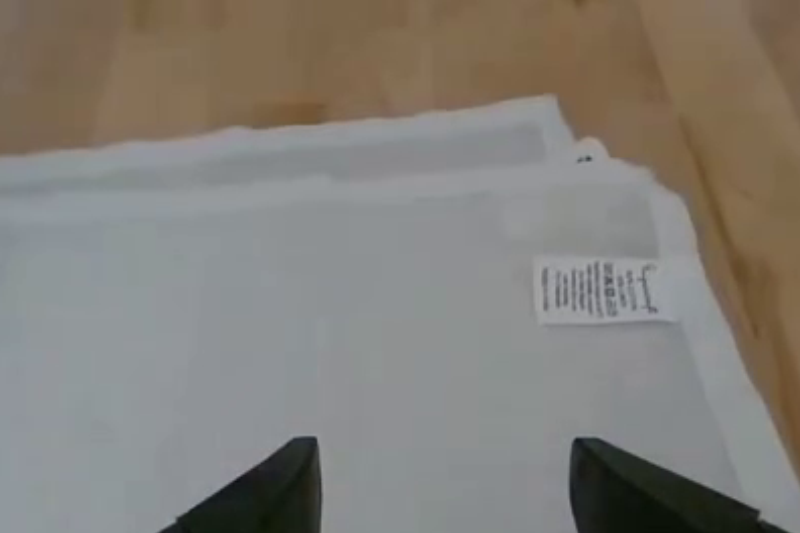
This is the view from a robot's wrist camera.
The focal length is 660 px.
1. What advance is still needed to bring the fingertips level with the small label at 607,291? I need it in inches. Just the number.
4.8
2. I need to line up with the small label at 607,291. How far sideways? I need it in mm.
right by 64
